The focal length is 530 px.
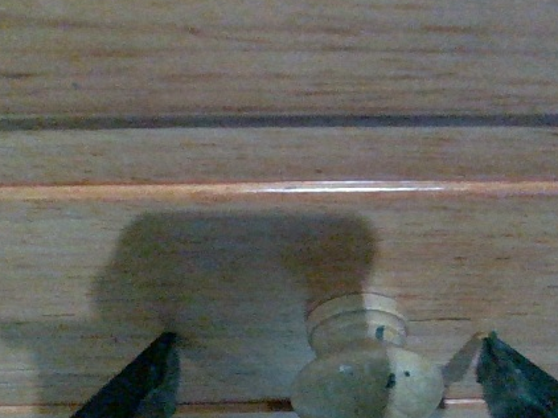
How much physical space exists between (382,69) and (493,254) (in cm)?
3.7

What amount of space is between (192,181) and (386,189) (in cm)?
2.6

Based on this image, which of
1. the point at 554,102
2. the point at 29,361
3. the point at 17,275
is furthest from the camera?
the point at 29,361

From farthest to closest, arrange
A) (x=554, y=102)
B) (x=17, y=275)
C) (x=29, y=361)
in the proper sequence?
(x=29, y=361), (x=17, y=275), (x=554, y=102)

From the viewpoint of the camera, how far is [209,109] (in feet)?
0.207

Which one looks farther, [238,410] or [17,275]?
[238,410]

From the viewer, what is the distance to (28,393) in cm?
11.6

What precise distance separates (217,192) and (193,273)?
1.8 centimetres

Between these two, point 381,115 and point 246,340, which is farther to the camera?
point 246,340

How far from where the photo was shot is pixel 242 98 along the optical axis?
63 millimetres

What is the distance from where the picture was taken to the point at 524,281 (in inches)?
3.40

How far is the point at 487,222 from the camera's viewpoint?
7.6 centimetres

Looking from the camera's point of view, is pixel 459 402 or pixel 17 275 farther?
pixel 459 402

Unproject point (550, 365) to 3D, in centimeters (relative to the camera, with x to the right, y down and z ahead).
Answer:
(5.7, 3.3, 10.7)

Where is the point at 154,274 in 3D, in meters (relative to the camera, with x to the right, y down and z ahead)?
(-0.020, 0.010, 0.084)

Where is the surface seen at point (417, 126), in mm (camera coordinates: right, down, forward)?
(17, -10, 66)

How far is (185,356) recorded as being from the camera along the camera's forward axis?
10.1 cm

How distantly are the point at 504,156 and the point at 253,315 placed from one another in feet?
0.158

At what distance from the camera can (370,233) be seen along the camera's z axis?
7.7 cm

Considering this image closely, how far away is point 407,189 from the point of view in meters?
0.072

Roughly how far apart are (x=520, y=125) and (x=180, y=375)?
0.257 feet

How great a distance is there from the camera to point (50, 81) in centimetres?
6.3
